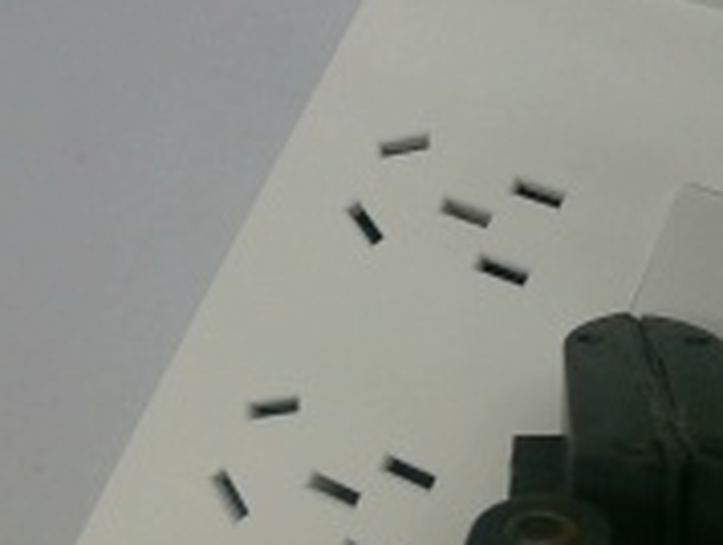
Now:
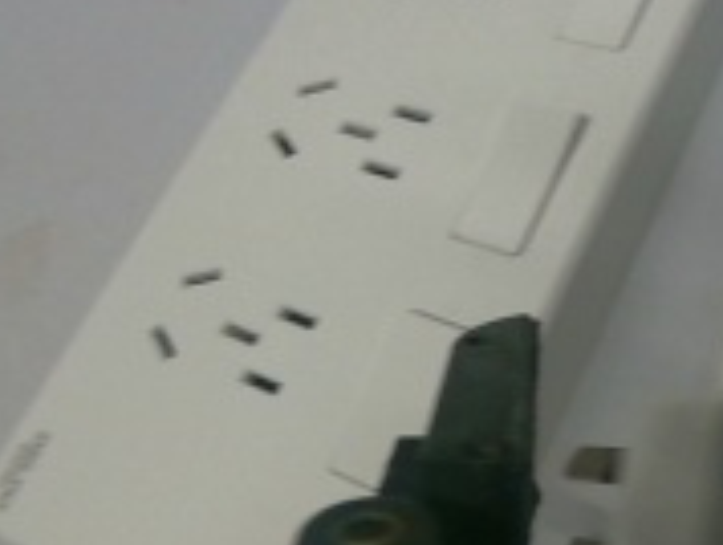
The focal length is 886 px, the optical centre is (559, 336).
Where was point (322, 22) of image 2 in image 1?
[276, 295]
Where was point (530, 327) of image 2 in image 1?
on the gripper
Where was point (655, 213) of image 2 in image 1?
out of view
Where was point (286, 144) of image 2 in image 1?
[235, 492]
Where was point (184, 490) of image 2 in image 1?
out of view
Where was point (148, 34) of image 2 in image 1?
[39, 208]
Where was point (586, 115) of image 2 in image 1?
hidden
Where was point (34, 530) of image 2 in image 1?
out of view
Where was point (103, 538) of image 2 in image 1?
out of view
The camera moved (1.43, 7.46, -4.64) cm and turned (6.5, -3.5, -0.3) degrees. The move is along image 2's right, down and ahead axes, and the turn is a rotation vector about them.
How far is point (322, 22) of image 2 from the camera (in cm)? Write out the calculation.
Match in image 1: (276, 295)
Lens distortion: small
With the camera's turn undone = (276, 295) rotated by (-6.5, 3.5, 0.3) degrees = (334, 394)
Shift in y = 394 - 22 = 372 px
Pixels from centre = 394 - 336 = 58 px
Depth = (focal length * move down - pixels from centre * move ahead) / shift = (886 * 7.46 - 58 * (-4.64)) / 372 = (6609.56 - (-269.12)) / 372 = 6878.68 / 372 = 18.5 cm
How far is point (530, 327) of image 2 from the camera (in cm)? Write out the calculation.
Match in image 1: it moves with the camera, so can't triangulate
Depth: about 10.4 cm
